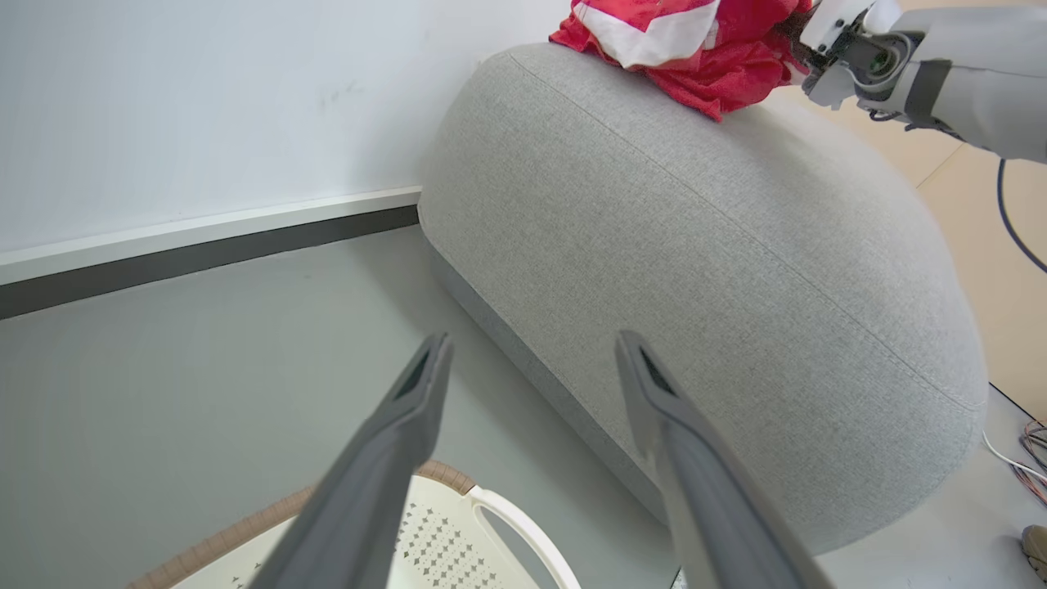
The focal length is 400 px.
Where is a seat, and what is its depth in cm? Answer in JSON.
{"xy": [695, 271], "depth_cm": 30.1}
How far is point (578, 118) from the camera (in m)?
0.34
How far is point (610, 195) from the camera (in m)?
0.33
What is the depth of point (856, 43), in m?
0.30
